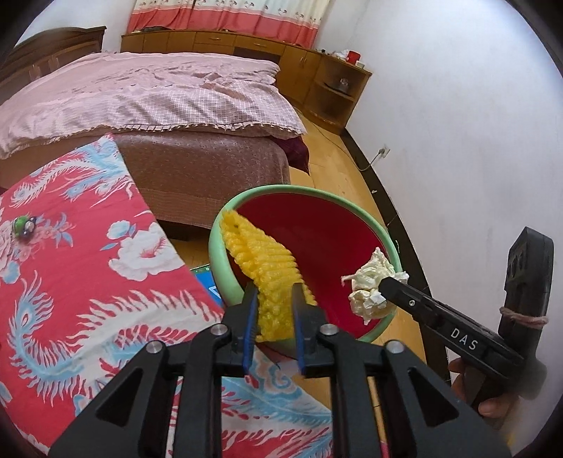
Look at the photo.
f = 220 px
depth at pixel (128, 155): 0.470 m
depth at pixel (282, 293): 0.119 m
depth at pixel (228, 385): 0.118 m
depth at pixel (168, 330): 0.130 m
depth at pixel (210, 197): 0.598 m
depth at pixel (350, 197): 1.357 m
